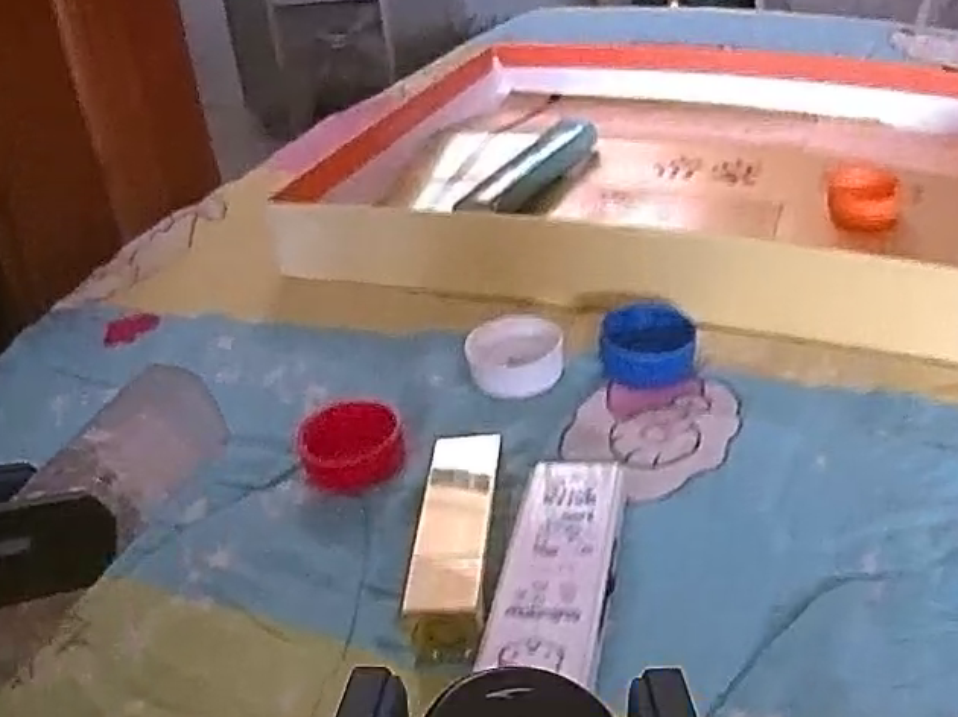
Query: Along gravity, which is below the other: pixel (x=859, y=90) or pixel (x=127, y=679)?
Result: Pixel (x=127, y=679).
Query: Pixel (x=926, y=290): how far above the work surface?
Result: 2.6 centimetres.
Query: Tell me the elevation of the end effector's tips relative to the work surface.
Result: 5.6 centimetres.
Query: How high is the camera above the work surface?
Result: 16.5 centimetres.
